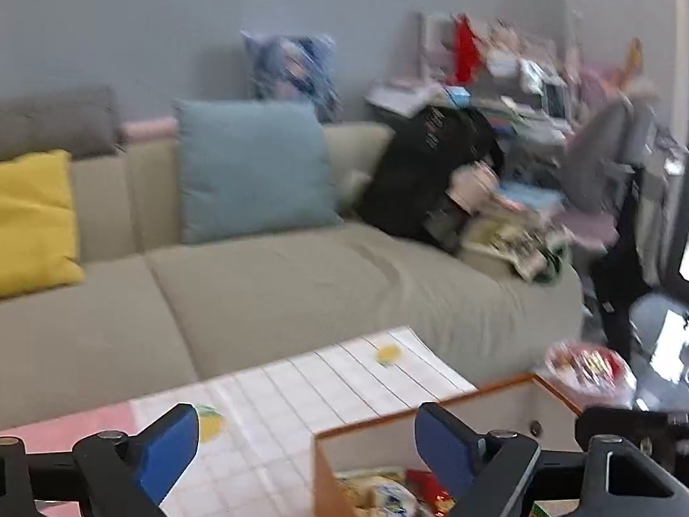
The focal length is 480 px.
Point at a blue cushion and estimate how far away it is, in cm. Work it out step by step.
Location: (255, 170)
Opposite edges: (179, 173), (329, 165)
Span in pixels = √((329 - 179)² + (173 - 165)²) = 150 px
Real span ≈ 43.1 cm
Distance from the camera = focal length · real span / span in pixels = 480 · 43.1 / 150 = 137.9 cm
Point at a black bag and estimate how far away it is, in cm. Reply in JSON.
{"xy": [406, 199], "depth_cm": 126.7}
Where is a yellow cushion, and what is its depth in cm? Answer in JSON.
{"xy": [0, 228], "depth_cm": 98.5}
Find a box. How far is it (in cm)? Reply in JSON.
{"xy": [524, 403], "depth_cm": 55.8}
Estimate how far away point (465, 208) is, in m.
1.219
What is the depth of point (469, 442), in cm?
10.7
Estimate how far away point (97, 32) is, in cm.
122.5
